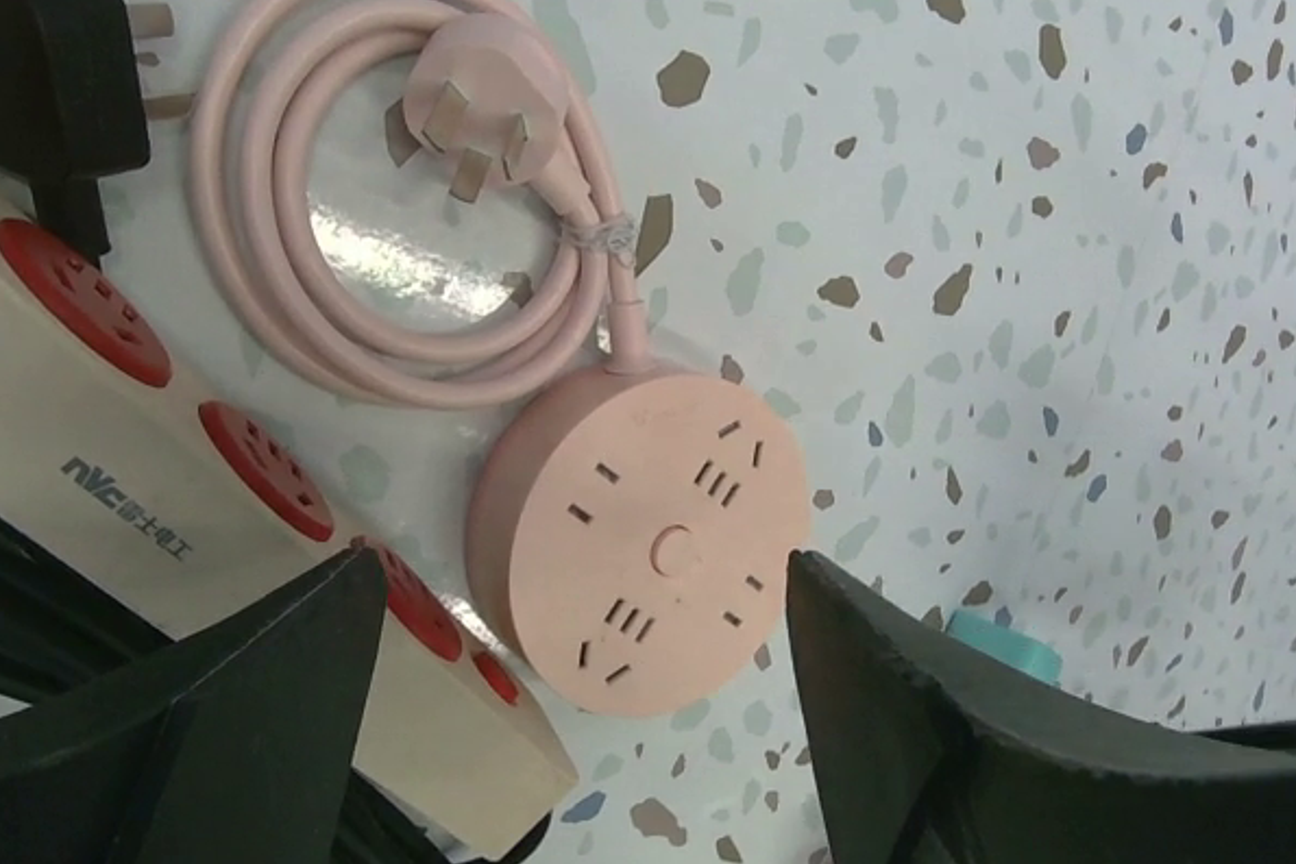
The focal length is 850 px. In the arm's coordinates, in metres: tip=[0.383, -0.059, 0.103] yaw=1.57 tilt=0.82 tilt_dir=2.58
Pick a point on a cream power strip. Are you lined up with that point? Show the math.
Cream power strip: at (59, 414)
Going straight down, the gripper lands at: (424, 466)
Error right in the picture: about -0.077 m
Error up in the picture: about 0.027 m
Picture right, in the arm's axes = (cos(yaw), sin(yaw)) = (cos(1.57), sin(1.57)) = (0.001, 1.000)
Picture up, in the arm's axes = (-sin(yaw), cos(yaw)) = (-1.000, 0.001)
Move = error right * picture right + error up * picture up = -0.077 * (0.001, 1.000) + 0.027 * (-1.000, 0.001) = (-0.027, -0.077) m
New position = tip + move = (0.383, -0.059) + (-0.027, -0.077) = (0.356, -0.136) m
Distance to move = sqrt((-0.027)^2 + (-0.077)^2) = 0.082 m
Lined up (within 0.02 m)? 0.082 >= 0.02, so no
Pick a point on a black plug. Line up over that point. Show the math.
Black plug: at (31, 38)
Going straight down, the gripper lands at: (424, 466)
Error right in the picture: about -0.076 m
Error up in the picture: about 0.089 m
Picture right, in the arm's axes = (cos(yaw), sin(yaw)) = (cos(1.57), sin(1.57)) = (0.001, 1.000)
Picture up, in the arm's axes = (-sin(yaw), cos(yaw)) = (-1.000, 0.001)
Move = error right * picture right + error up * picture up = -0.076 * (0.001, 1.000) + 0.089 * (-1.000, 0.001) = (-0.089, -0.076) m
New position = tip + move = (0.383, -0.059) + (-0.089, -0.076) = (0.294, -0.135) m
Distance to move = sqrt((-0.089)^2 + (-0.076)^2) = 0.117 m
Lined up before moving (within 0.02 m)? 0.117 >= 0.02, so no
